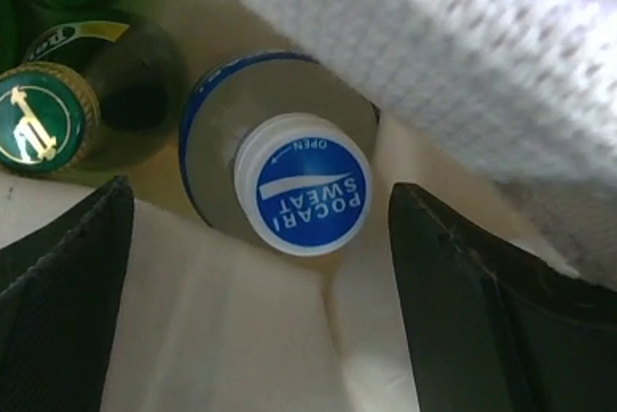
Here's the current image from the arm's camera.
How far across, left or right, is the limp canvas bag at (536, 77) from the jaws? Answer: Estimate: 0.036 m right.
